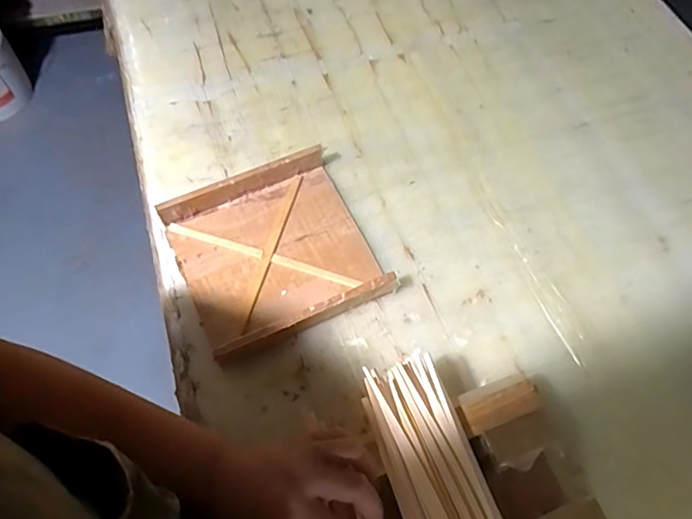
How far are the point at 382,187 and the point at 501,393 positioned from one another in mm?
288

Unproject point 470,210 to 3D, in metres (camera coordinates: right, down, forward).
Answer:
(0.152, -0.060, 0.615)

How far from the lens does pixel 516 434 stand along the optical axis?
17.50 inches

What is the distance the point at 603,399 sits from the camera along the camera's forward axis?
0.525 m

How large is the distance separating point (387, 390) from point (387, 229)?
0.224 metres

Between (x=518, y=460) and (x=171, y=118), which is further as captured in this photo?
(x=171, y=118)

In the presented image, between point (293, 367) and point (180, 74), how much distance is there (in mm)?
451

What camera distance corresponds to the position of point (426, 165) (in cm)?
64.4

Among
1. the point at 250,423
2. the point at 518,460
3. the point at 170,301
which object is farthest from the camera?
the point at 170,301

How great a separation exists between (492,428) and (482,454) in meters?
0.024

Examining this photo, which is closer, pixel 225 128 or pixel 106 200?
pixel 225 128

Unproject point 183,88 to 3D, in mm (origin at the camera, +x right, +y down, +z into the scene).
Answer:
(-224, -235, 698)

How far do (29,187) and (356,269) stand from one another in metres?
1.516

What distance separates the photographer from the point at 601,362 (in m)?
0.540

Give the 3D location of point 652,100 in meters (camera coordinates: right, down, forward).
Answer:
(0.440, -0.228, 0.727)

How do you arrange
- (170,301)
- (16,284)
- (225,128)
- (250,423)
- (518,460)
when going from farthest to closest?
1. (16,284)
2. (225,128)
3. (170,301)
4. (250,423)
5. (518,460)

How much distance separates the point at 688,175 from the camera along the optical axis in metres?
0.671

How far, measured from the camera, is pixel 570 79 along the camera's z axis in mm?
736

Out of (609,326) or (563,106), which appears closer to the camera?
(609,326)

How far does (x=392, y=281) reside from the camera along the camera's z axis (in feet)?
1.788

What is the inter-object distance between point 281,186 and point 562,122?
395mm

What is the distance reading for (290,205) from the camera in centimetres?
61.1

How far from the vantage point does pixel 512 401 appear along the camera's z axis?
0.456m
